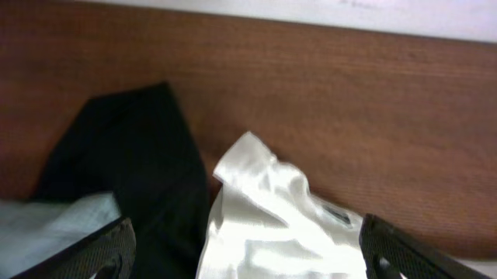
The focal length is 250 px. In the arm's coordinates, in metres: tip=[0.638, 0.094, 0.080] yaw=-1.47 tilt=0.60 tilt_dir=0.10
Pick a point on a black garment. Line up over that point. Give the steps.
Black garment: at (125, 152)
Going straight down, the gripper lands at: (247, 207)
Gap right in the picture ≈ -0.078 m
Gap up in the picture ≈ 0.034 m
Picture right, in the arm's axes = (cos(yaw), sin(yaw)) = (cos(-1.47), sin(-1.47)) = (0.101, -0.995)
Picture up, in the arm's axes = (-sin(yaw), cos(yaw)) = (0.995, 0.101)
Move = gap right · picture right + gap up · picture up = -0.078 · (0.101, -0.995) + 0.034 · (0.995, 0.101) = (0.026, 0.081) m
Goal = tip + move = (0.638, 0.094) + (0.026, 0.081) = (0.664, 0.175) m
Distance to move = √(0.026² + 0.081²) = 0.085 m
Lined up before moving (within 0.02 m)? 0.085 ≥ 0.02, so no
